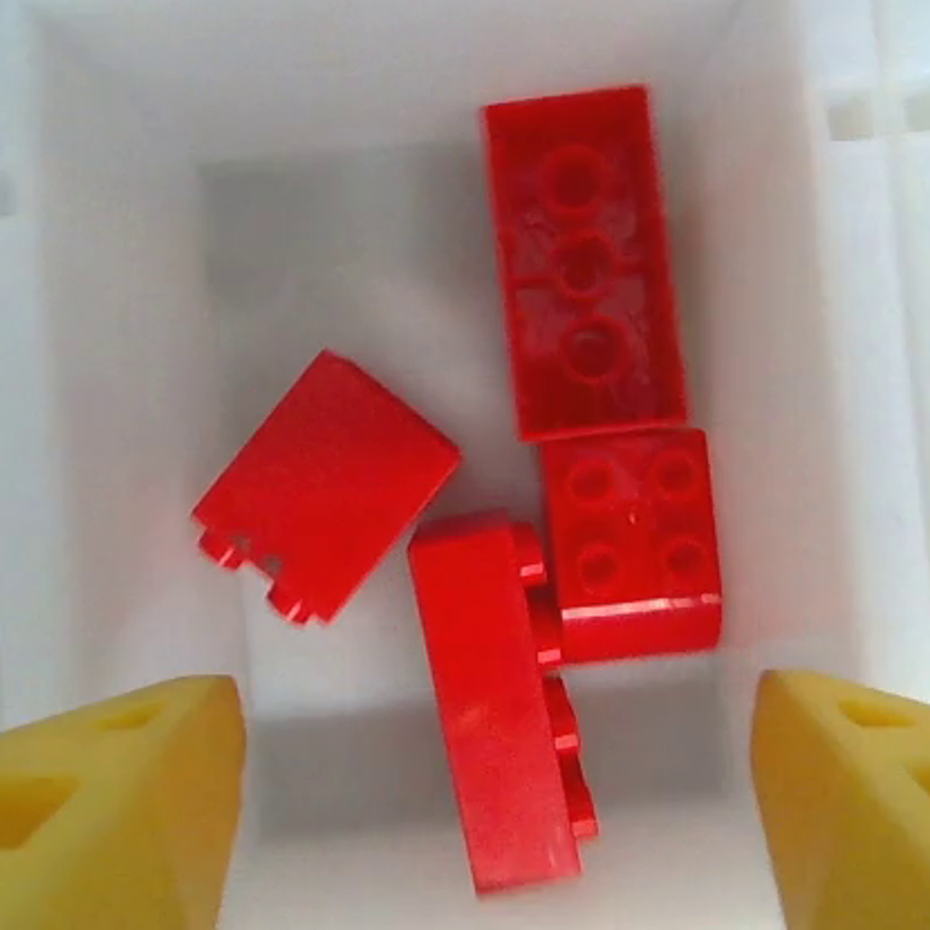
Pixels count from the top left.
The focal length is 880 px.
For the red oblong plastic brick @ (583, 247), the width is 3.0 centimeters.
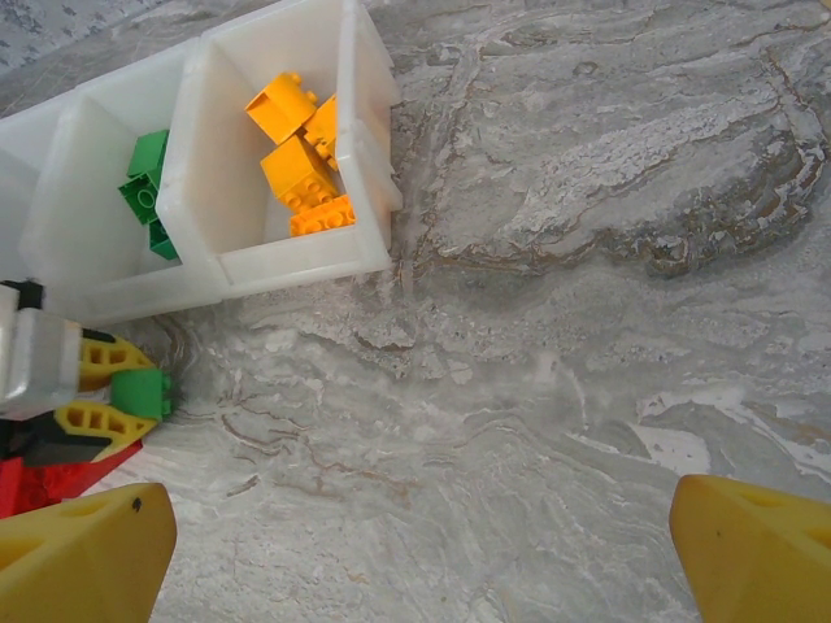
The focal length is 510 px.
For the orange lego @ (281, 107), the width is 3.7 centimeters.
